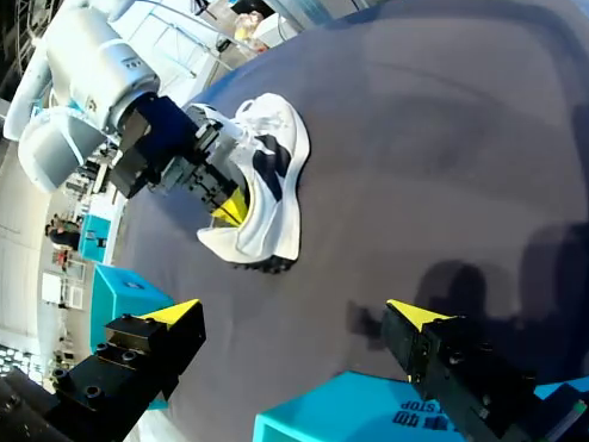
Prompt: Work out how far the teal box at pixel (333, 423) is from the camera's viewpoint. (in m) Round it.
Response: The teal box at pixel (333, 423) has a depth from the camera of 0.13 metres.

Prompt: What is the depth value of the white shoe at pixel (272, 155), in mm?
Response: Seen from the camera, the white shoe at pixel (272, 155) lies at a depth of 322 millimetres.

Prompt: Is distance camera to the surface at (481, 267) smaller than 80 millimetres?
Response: No

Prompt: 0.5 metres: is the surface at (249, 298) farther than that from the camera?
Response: No

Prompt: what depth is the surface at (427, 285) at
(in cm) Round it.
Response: From the viewpoint of this photo, the surface at (427, 285) is 22 centimetres away.

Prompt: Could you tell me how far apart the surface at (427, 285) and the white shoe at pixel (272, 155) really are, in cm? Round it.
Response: The real-world distance between the surface at (427, 285) and the white shoe at pixel (272, 155) is approximately 24 centimetres.

